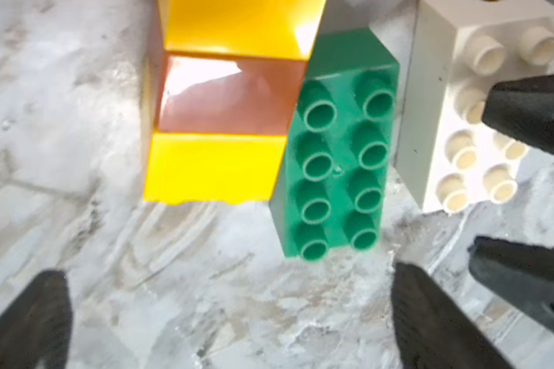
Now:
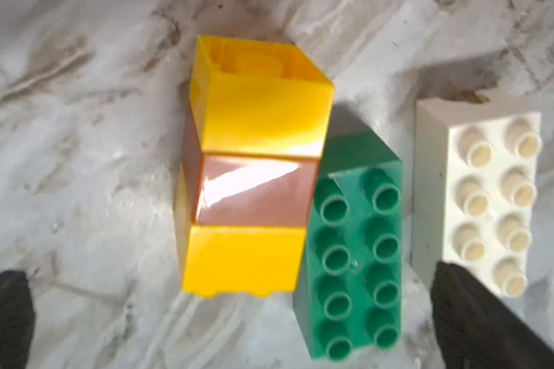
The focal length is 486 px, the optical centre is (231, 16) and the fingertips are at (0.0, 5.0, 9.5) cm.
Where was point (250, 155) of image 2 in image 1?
[224, 55]
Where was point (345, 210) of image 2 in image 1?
[331, 116]
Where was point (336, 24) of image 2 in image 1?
out of view
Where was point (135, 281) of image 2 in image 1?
[99, 179]
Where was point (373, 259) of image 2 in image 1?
[357, 166]
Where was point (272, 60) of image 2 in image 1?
out of view
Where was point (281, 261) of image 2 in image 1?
[257, 170]
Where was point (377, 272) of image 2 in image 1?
[361, 178]
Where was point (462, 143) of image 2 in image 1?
[469, 46]
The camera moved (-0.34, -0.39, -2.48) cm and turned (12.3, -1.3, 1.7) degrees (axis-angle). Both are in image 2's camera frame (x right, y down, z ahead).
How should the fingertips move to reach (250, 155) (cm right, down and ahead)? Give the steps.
Match in image 1: (224, 55)
Lens distortion: small
With the camera's turn undone = (224, 55) rotated by (-12.3, 1.3, -1.7) degrees = (238, 164)
Shift in x = 238 - 250 = -12 px
Pixels from centre = 238 - 231 = 7 px
Depth = (focal length * move right - pixels from centre * move ahead) / shift = (486 * (-0.34) - 7 * (-2.48)) / (-12) = (-165.24 - (-17.36)) / (-12) = -147.88 / (-12) = 12.3 cm
Right of the camera: about 0.5 cm
Down from the camera: about 3.3 cm
From the fingertips = (right, down, depth) - fingertips = (0.5, 3.3, 12.3) - (0.0, 5.0, 9.5) = (0.5, -1.7, 2.8) cm
Would the fingertips close on that exact spot? no
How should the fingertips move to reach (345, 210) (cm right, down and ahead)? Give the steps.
Match in image 1: (331, 116)
Lens distortion: small, but non-square pixels can throw off triangulation
Estimated depth: about 14.3 cm
Right of the camera: about 3.4 cm
Down from the camera: about 5.3 cm
From the fingertips = (right, down, depth) - fingertips = (3.4, 5.3, 14.3) - (0.0, 5.0, 9.5) = (3.4, 0.3, 4.8) cm
Would the fingertips close on that exact spot? no
